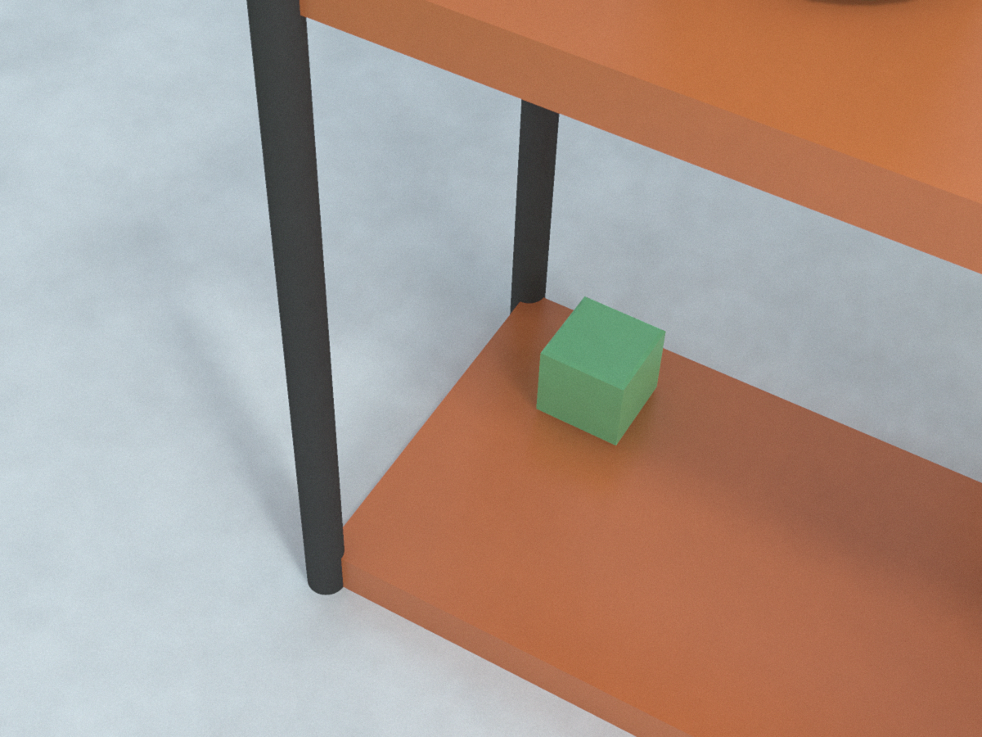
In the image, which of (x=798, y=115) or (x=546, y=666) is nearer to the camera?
(x=798, y=115)

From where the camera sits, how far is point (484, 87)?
0.779 m

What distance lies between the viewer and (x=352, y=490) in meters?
0.611

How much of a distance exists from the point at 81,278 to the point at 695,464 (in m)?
0.279

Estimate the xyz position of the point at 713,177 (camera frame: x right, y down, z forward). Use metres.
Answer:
(0.104, -0.090, 0.739)

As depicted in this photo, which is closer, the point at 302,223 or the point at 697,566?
the point at 302,223

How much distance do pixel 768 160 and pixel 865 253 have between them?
37.7 centimetres

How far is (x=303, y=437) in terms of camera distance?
51.1 centimetres

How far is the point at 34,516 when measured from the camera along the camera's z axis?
599mm

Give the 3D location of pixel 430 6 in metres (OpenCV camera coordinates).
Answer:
(-0.014, -0.085, 0.368)

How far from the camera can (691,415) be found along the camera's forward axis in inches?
24.32

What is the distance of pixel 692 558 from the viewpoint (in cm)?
57.2

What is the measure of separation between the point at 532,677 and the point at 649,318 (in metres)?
0.187

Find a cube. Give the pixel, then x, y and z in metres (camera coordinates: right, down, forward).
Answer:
[600,369], at (0.041, 0.000, 0.585)

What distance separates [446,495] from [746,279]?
0.188 m

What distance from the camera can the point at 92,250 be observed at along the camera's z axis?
695 mm

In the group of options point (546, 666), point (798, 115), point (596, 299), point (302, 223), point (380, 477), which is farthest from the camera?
point (596, 299)

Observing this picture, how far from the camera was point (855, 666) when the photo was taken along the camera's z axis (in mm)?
544
